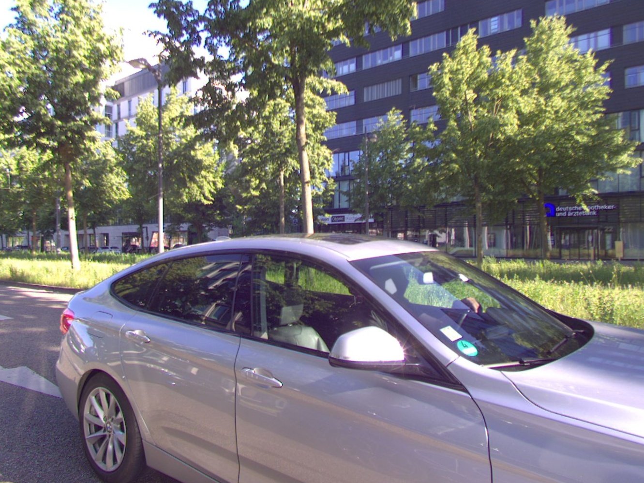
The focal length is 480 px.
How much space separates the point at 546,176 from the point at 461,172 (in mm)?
10769

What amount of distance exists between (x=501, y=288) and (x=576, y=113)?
1048 inches

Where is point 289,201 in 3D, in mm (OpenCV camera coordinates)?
(-2627, -2977, 37139)

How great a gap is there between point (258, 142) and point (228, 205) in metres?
15.6

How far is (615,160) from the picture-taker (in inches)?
1167

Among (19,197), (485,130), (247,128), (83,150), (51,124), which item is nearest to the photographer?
(247,128)

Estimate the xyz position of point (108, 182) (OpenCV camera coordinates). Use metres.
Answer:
(-17.01, -4.57, 36.66)

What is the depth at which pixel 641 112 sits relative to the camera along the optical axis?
38.1 metres

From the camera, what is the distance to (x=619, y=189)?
38.8 metres

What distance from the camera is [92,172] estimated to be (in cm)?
3577

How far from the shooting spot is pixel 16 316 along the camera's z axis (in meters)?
9.26

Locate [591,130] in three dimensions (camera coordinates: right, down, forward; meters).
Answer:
(14.59, -5.88, 28.10)

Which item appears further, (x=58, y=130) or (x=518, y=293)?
(x=58, y=130)

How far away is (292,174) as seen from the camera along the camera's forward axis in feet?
92.5

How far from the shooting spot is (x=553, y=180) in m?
27.2

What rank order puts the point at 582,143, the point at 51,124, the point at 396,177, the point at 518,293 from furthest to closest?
the point at 396,177 > the point at 582,143 > the point at 51,124 > the point at 518,293

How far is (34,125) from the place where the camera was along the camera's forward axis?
14.2m

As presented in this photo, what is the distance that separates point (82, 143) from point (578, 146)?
23844mm

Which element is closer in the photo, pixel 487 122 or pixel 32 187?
pixel 487 122

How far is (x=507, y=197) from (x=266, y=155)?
13623mm

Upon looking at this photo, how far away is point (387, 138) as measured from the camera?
34.1 metres

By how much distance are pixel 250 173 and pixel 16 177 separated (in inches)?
1065

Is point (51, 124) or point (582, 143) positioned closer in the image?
point (51, 124)
